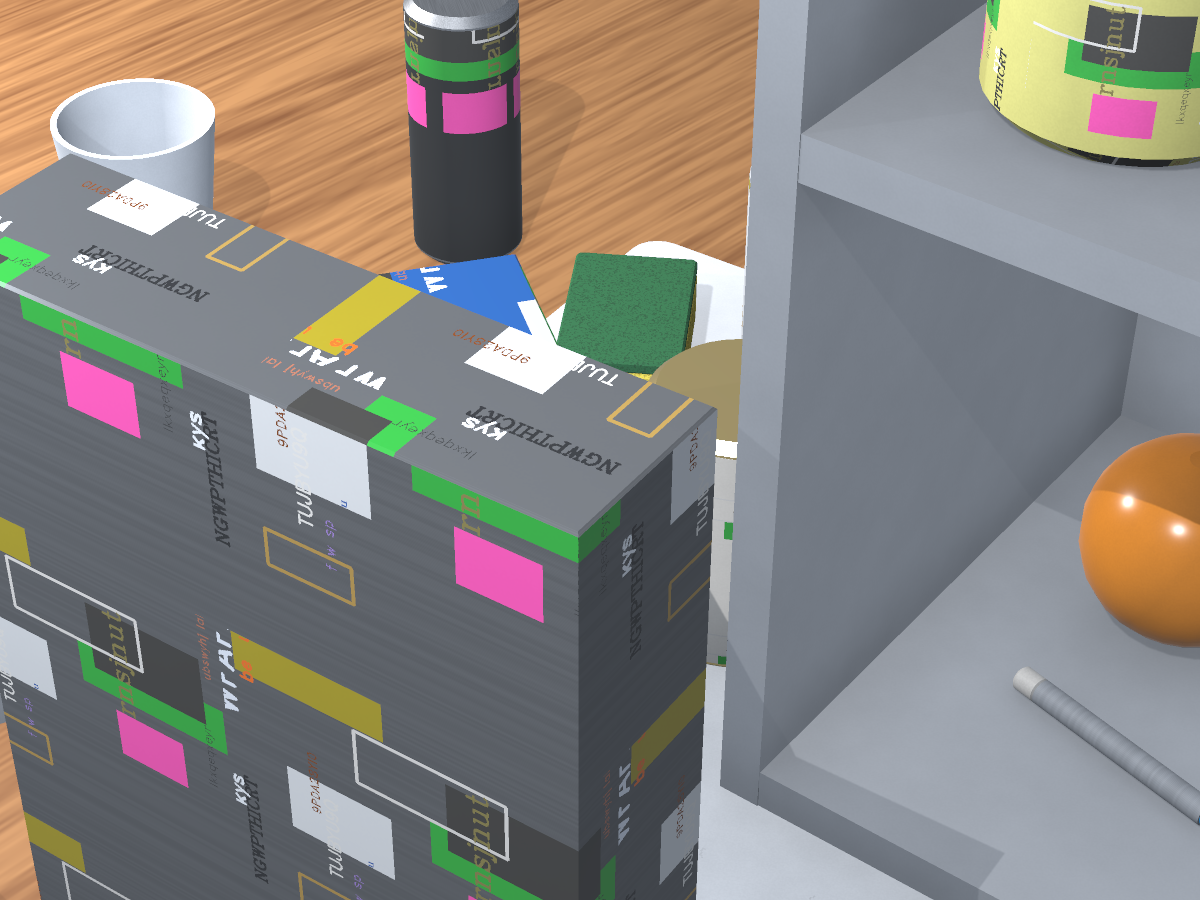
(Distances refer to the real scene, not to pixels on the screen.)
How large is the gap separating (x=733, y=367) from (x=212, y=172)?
308 mm

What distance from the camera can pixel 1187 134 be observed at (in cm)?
68.7

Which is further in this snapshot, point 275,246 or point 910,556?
point 910,556

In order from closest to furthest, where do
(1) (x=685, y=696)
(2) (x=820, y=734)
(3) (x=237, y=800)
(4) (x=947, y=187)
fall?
(1) (x=685, y=696)
(3) (x=237, y=800)
(4) (x=947, y=187)
(2) (x=820, y=734)

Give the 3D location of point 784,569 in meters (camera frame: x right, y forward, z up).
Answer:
(0.063, 0.823, -0.041)

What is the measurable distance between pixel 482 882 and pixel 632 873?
38 mm

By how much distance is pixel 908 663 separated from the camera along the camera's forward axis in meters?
0.92

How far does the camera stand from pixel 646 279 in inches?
43.39

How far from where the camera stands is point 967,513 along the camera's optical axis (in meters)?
0.94

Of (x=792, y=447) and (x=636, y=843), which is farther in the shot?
(x=792, y=447)

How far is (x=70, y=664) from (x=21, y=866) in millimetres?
226

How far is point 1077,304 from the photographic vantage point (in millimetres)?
953

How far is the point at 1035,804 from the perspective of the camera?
861 millimetres

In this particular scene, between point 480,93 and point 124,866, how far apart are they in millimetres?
505

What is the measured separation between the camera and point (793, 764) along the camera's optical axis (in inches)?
34.51

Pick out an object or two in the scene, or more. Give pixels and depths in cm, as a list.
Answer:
- sponge (630, 310): 108.2 cm

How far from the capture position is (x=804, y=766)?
2.873 feet

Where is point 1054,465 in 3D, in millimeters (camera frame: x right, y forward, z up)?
(189, 1003, -6)
